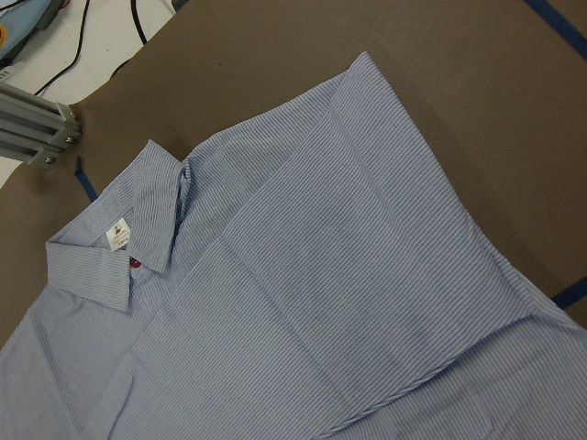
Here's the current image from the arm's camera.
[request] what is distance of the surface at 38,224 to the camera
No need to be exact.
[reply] Depth: 46 cm.
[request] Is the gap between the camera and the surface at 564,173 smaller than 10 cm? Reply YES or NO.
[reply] NO
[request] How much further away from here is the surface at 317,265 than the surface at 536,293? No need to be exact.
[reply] The surface at 317,265 is 6 cm farther back.
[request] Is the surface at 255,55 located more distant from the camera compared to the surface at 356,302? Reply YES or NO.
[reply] YES
